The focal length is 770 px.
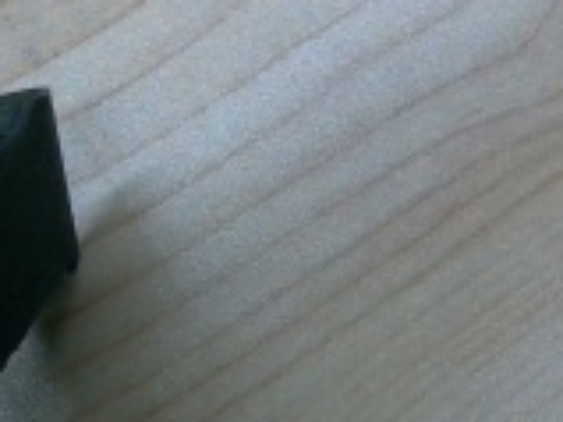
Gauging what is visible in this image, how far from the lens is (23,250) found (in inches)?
3.21

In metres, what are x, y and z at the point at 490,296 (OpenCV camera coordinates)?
(0.025, 0.010, 0.092)

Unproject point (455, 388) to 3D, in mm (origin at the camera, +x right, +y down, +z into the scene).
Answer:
(20, 20, 89)

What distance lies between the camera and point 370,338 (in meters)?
0.092

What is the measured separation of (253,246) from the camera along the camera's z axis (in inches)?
3.84

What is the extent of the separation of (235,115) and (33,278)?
33mm

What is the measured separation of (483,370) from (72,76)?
0.066 metres

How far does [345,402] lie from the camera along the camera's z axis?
0.297 ft

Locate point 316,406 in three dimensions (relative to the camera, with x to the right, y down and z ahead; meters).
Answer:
(0.004, 0.022, 0.091)

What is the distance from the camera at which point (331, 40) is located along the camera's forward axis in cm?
10.5

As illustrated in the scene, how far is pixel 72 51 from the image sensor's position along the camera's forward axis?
0.357 feet

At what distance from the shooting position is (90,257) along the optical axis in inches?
3.93

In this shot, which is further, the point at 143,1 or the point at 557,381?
the point at 143,1

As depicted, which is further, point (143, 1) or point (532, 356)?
point (143, 1)

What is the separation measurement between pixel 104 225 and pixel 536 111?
57 mm

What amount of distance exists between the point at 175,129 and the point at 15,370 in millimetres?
34

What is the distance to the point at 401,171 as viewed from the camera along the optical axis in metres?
0.098

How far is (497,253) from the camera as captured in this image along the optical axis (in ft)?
0.305

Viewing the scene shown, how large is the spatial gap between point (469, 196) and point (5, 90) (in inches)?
2.50

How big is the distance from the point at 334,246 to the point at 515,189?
24 mm
